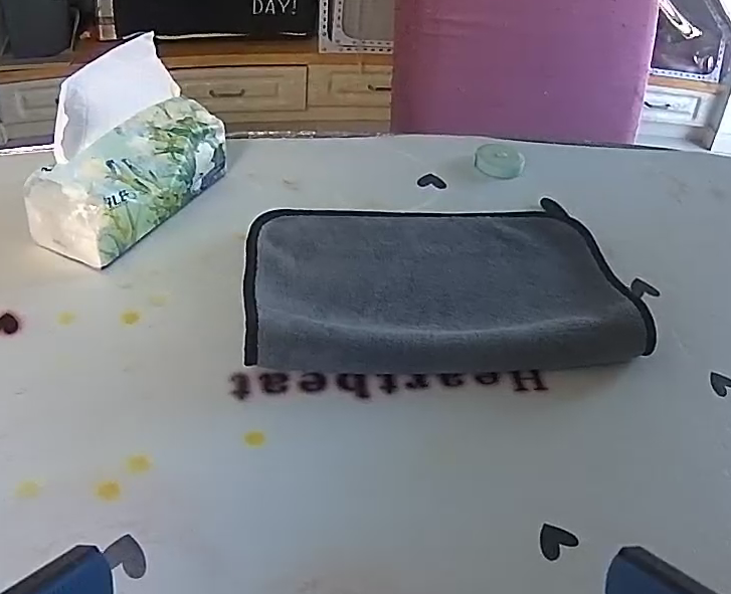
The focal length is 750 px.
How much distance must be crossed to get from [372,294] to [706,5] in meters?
2.168

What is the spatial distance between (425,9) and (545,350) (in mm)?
1545

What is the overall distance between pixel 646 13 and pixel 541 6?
33.6cm

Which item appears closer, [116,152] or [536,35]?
[116,152]

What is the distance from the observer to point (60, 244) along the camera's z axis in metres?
0.574

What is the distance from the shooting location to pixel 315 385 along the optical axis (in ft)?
1.630

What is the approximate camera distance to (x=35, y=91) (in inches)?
82.51

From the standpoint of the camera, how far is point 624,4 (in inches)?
75.58

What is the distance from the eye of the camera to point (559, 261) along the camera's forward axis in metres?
0.603

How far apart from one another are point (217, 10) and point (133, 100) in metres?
1.668

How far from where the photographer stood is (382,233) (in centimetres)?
61.9

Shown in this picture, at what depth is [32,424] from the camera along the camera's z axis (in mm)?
451

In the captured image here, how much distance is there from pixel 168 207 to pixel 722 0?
2215 mm

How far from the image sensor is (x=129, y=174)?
0.568 meters

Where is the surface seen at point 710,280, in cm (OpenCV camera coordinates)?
(31.1, -2.0, 62.9)

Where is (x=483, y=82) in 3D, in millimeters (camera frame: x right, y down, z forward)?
(318, -587, 1973)

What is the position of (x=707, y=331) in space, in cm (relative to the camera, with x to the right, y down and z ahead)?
(28.1, 2.3, 57.3)

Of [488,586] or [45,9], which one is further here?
[45,9]

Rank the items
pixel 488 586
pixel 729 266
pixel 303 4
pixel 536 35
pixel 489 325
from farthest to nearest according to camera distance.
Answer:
pixel 303 4, pixel 536 35, pixel 729 266, pixel 489 325, pixel 488 586

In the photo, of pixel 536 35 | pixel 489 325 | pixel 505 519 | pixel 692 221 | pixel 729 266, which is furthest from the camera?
pixel 536 35

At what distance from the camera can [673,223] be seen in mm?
695

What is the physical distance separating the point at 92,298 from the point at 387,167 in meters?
0.313
